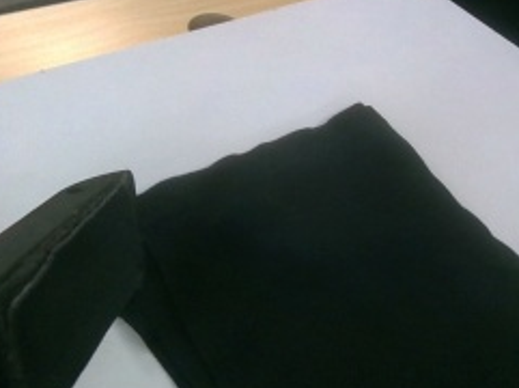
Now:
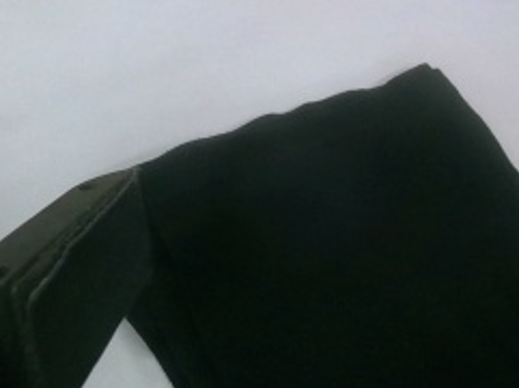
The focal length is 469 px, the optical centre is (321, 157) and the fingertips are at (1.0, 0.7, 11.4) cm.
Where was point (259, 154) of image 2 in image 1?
[226, 184]
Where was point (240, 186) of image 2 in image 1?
[211, 210]
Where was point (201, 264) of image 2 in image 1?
[185, 272]
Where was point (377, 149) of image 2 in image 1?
[323, 175]
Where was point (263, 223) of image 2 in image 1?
[233, 237]
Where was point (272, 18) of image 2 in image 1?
[229, 78]
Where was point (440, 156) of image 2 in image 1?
[376, 176]
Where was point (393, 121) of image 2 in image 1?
[334, 151]
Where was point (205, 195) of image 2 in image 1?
[183, 218]
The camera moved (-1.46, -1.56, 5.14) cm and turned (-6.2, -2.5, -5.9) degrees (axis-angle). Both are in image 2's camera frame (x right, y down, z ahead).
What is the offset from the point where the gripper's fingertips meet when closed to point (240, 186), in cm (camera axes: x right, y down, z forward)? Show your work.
Same point in image 1: (211, 210)
Lens distortion: small
With the camera's turn undone = (211, 210) rotated by (6.2, 2.5, 5.9) degrees = (231, 148)
Shift in y = 148 - 186 = -38 px
Pixels from centre = 148 - 157 = -9 px
Depth = (focal length * move down - pixels from centre * move ahead) / shift = (469 * (-1.56) - (-9) * 5.14) / (-38) = (-731.64 - (-46.26)) / (-38) = -685.38 / (-38) = 18.0 cm
Right of the camera = (x - centre x) * depth / focal length = (240 - 321) * 18.0 / 469 = -3.1 cm
Down from the camera = (y - centre y) * depth / focal length = (186 - 157) * 18.0 / 469 = 1.1 cm
Offset = (right, down, depth) - fingertips = (-3.1, 1.1, 18.0) - (1.0, 0.7, 11.4) = (-4.1, 0.4, 6.6) cm
Between the fingers? no
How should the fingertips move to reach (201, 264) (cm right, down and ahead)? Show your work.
Same point in image 1: (185, 272)
Lens distortion: small
With the camera's turn undone = (185, 272) rotated by (6.2, 2.5, 5.9) degrees = (201, 205)
Shift in y = 205 - 264 = -59 px
Pixels from centre = 205 - 157 = 48 px
Depth = (focal length * move down - pixels from centre * move ahead) / shift = (469 * (-1.56) - 48 * 5.14) / (-59) = (-731.64 - 246.72) / (-59) = -978.36 / (-59) = 16.6 cm
Right of the camera = (x - centre x) * depth / focal length = (201 - 321) * 16.6 / 469 = -4.2 cm
Down from the camera = (y - centre y) * depth / focal length = (264 - 157) * 16.6 / 469 = 3.8 cm
Offset = (right, down, depth) - fingertips = (-4.2, 3.8, 16.6) - (1.0, 0.7, 11.4) = (-5.2, 3.1, 5.2) cm
Between the fingers? no
